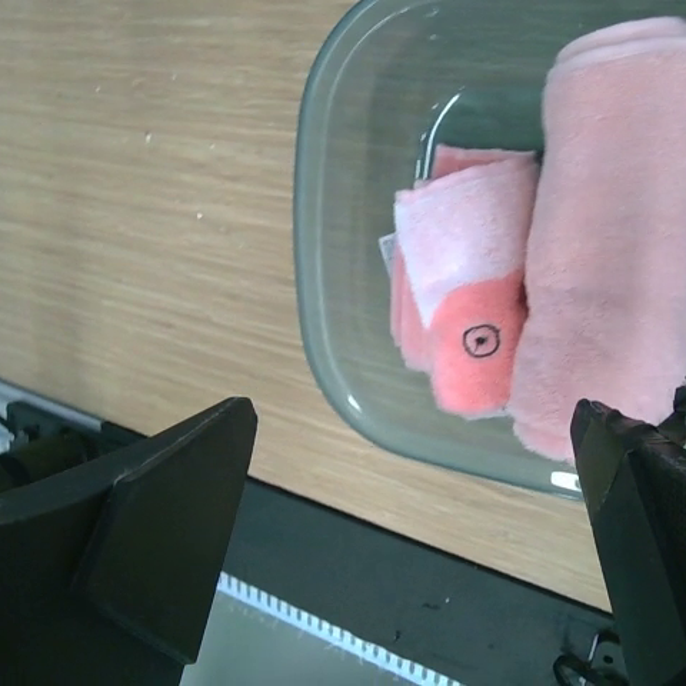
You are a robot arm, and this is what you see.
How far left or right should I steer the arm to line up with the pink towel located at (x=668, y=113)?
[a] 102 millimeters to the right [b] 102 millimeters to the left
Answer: a
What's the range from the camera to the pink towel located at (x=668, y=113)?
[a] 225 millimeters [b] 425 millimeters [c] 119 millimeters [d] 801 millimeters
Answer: a
